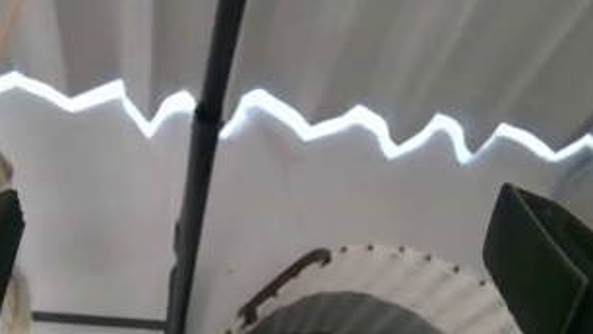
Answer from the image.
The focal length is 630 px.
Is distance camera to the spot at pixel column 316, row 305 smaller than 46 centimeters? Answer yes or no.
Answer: No.
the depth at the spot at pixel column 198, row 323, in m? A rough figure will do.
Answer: 1.18 meters.
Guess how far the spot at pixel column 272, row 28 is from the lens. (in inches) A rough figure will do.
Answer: 49 inches.
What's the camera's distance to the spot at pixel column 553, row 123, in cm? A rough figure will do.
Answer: 151 centimeters.
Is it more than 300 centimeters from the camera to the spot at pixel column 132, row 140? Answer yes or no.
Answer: No.
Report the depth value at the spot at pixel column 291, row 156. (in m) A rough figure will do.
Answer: 1.43 meters.
